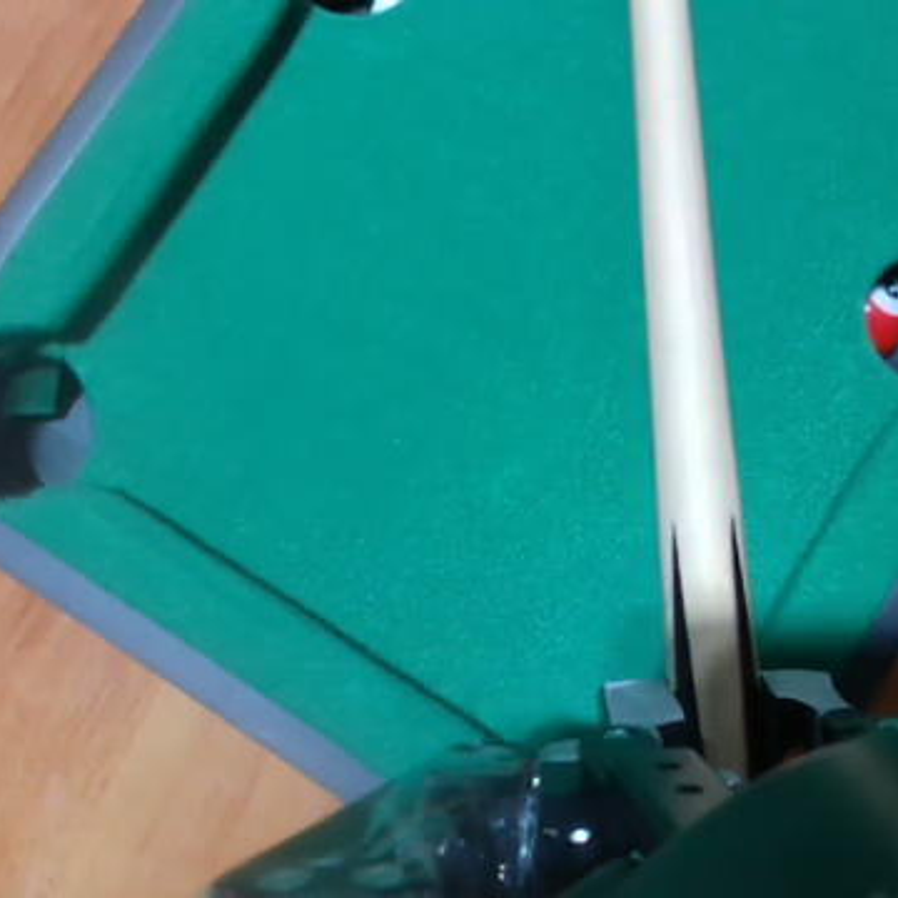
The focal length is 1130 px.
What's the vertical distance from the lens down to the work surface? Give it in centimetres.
about 32.8 centimeters

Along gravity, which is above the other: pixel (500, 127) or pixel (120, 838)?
pixel (500, 127)

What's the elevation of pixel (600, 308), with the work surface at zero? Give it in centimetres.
about 5.3 centimeters

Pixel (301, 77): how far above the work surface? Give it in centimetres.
about 5.6 centimeters

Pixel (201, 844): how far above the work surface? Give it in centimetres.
about 0.0 centimeters

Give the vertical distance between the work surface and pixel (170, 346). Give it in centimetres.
about 5.4 centimeters

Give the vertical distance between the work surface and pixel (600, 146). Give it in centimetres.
about 5.4 centimeters

